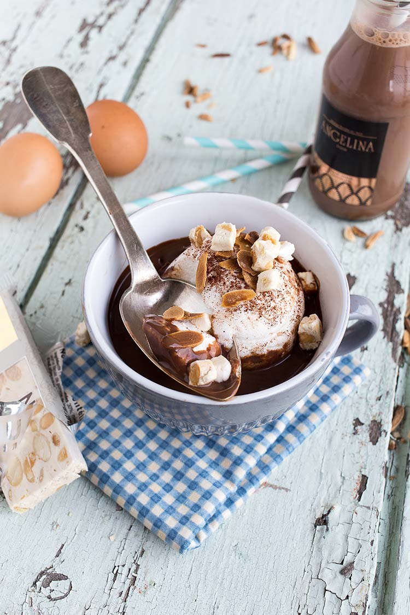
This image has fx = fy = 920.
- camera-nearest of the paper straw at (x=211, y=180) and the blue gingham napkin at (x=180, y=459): blue gingham napkin
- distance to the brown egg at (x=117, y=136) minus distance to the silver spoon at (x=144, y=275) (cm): 9.6
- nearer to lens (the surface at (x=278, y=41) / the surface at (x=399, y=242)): surface at (x=399, y=242)
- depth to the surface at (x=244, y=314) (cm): 43.6
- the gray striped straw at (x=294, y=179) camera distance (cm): 55.6
